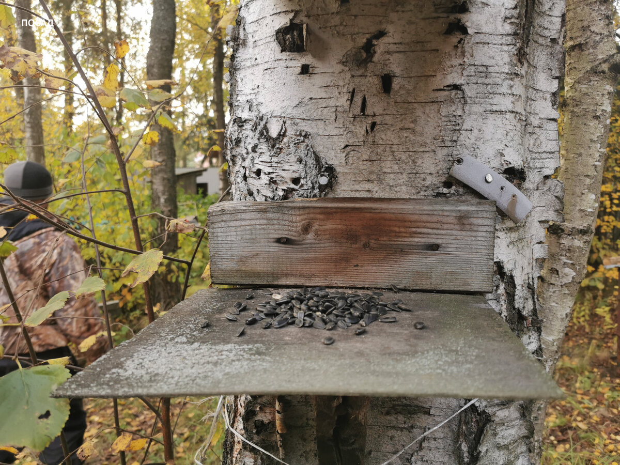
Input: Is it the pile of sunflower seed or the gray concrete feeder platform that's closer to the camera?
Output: gray concrete feeder platform
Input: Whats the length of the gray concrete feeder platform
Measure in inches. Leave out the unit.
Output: 10.0
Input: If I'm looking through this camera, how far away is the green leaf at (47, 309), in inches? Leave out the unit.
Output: 14.3
